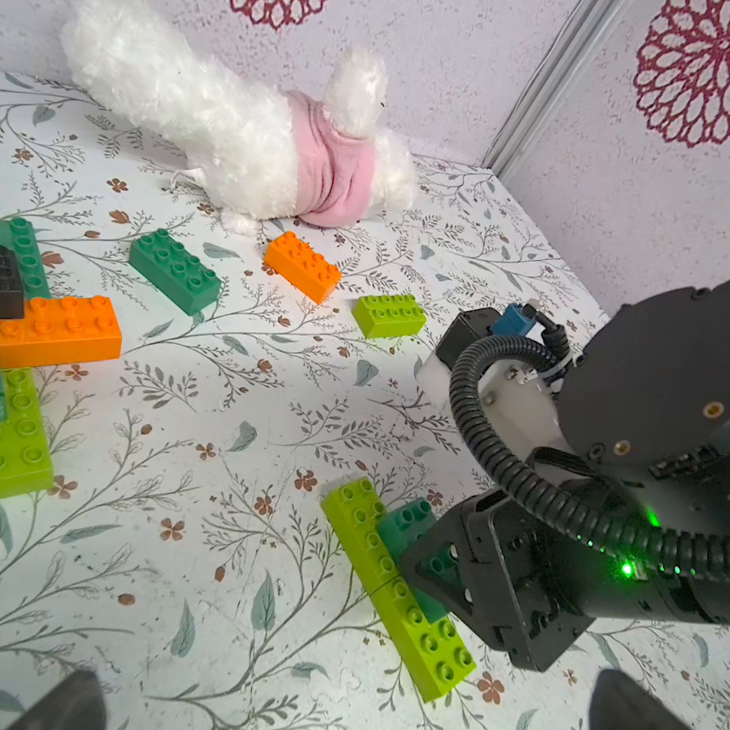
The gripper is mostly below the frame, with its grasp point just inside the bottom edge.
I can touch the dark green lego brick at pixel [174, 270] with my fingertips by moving 13.3 cm left, 0.1 cm up and 31.9 cm forward.
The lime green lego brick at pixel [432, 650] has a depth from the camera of 29.3 cm.
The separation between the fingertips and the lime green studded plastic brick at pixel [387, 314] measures 39.0 cm.
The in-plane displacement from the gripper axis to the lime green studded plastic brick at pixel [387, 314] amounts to 2.9 cm right and 5.1 cm down.
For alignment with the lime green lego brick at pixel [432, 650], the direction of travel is right.
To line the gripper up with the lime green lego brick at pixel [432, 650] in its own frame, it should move 4.5 cm right and 16.2 cm down.
